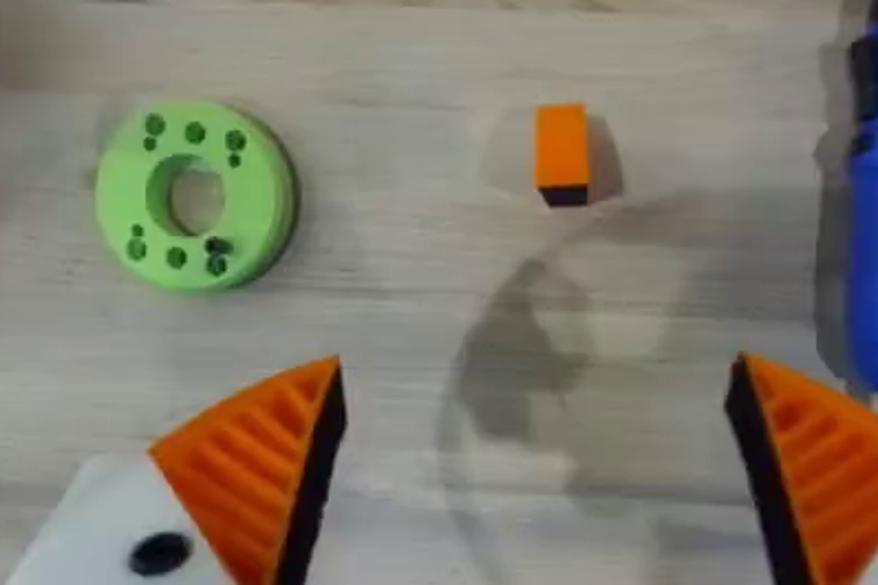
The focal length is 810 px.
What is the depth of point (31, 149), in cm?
39.4
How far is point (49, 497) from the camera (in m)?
0.409
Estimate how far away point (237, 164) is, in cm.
37.0
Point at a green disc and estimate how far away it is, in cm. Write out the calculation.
Pixel: (179, 133)
Endpoints: (95, 196), (296, 196)
Span in pixels = 296 - 95 = 201 px
Real span ≈ 9.2 cm
Depth = focal length · real span / span in pixels = 810 · 9.2 / 201 = 37.1 cm
